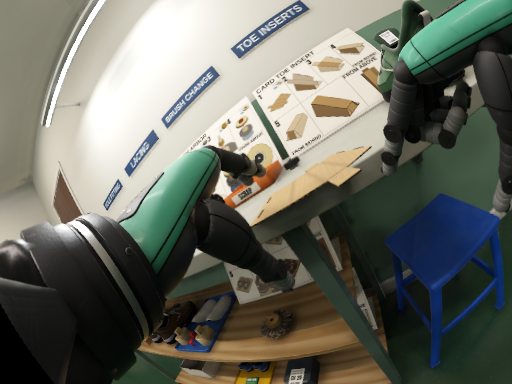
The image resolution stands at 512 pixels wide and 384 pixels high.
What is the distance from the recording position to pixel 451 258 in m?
0.316

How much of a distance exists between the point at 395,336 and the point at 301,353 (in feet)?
1.904

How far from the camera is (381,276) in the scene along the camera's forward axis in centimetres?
79.7

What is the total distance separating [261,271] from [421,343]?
2.944 ft

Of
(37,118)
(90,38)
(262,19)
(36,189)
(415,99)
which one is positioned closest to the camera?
(415,99)

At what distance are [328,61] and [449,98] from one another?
54.1cm

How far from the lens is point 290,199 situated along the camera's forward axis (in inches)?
8.87

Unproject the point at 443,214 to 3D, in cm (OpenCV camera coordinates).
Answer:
(57.6, 6.9, 44.0)

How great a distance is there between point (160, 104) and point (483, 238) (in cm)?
124.5

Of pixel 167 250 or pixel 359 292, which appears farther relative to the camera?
pixel 359 292

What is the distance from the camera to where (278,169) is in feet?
1.561

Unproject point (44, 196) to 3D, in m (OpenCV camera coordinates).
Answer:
(-2.805, 0.060, 1.674)

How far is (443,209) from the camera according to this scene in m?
0.454

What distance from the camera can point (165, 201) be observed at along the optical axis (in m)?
0.084

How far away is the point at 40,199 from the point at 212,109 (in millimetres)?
3171

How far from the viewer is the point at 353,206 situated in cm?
73.5

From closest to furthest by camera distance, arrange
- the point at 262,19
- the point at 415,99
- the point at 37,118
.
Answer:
the point at 415,99, the point at 262,19, the point at 37,118

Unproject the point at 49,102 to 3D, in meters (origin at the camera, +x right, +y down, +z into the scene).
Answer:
(-1.218, -0.528, 0.678)

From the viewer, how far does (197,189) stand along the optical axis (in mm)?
101

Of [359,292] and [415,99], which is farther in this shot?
[359,292]

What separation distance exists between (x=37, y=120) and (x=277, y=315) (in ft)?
9.232

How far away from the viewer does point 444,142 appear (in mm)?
97

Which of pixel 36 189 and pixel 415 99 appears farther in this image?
pixel 36 189
